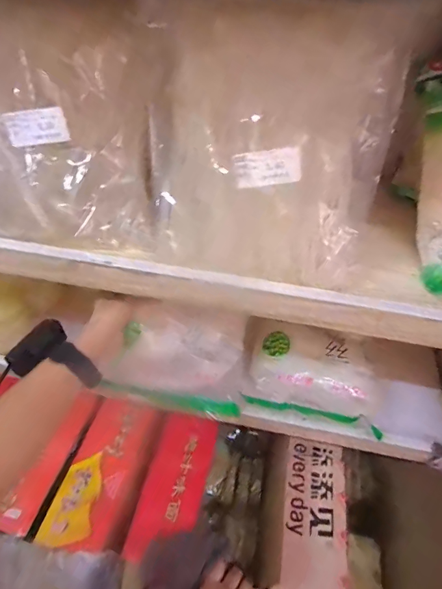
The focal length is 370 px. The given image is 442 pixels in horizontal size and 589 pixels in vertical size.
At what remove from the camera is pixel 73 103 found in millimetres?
359

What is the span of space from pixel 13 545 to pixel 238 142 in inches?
24.14

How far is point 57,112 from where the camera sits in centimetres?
35.6

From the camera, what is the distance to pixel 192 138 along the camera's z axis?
1.156ft

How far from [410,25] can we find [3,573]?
755mm

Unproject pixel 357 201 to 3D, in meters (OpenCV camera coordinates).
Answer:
(0.128, -0.087, 0.353)

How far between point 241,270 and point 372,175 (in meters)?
0.151

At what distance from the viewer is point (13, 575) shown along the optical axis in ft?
1.668

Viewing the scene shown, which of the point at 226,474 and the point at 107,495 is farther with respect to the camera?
the point at 226,474

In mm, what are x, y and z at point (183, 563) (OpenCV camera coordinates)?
(-51, 368, 511)

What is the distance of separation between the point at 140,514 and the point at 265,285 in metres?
0.449

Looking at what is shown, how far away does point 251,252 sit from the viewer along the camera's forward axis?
378 millimetres

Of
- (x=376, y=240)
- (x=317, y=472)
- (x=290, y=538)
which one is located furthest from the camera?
(x=317, y=472)

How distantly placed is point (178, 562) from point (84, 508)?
178 millimetres

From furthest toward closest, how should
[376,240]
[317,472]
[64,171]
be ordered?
[317,472] > [376,240] > [64,171]

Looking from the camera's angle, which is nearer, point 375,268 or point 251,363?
point 375,268

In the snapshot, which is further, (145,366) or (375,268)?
(145,366)

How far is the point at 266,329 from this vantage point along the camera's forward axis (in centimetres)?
63.4

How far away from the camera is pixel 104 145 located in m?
0.380

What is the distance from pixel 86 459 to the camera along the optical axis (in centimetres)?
64.1

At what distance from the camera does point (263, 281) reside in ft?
1.245

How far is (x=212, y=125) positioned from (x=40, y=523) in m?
0.603

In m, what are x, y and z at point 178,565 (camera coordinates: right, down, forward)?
(-0.058, 0.369, 0.510)
